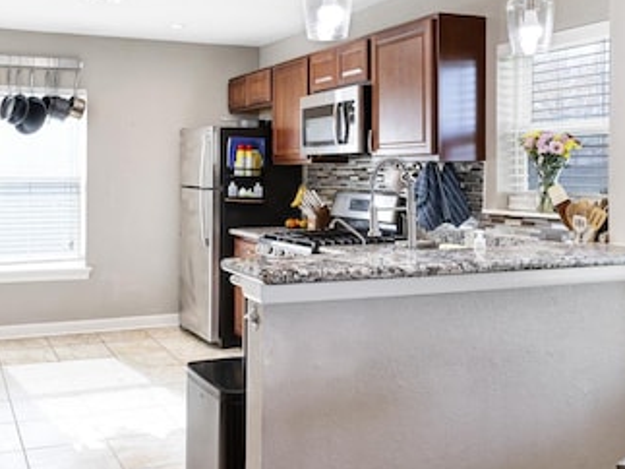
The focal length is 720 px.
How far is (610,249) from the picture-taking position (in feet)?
9.43

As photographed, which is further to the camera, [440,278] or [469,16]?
[469,16]

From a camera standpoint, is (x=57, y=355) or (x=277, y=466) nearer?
(x=277, y=466)

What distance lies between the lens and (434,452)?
249 cm

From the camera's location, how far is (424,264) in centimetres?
235

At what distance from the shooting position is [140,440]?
142 inches

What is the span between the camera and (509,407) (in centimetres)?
262

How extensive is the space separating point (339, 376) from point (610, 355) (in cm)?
112

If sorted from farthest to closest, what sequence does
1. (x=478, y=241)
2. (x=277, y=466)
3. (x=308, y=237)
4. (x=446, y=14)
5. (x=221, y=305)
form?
(x=221, y=305), (x=308, y=237), (x=446, y=14), (x=478, y=241), (x=277, y=466)

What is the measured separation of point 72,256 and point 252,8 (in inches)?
101

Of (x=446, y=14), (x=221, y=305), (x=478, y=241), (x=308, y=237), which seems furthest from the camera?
(x=221, y=305)

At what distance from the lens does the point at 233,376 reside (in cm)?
251

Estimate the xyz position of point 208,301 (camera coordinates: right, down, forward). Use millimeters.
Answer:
(-812, 509, 5554)

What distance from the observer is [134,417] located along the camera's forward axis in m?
3.93

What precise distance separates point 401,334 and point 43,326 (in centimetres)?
416

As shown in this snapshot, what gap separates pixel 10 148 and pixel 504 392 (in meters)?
4.41

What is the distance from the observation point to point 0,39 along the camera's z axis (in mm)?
5351

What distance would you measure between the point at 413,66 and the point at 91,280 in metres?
3.32

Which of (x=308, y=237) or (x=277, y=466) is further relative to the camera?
(x=308, y=237)

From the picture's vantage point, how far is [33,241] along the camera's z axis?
5.69 m

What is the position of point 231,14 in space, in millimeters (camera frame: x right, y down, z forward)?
(-577, -1562, 5000)

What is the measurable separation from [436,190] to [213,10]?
203 cm

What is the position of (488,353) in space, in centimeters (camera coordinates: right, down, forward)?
(57, 39, 256)
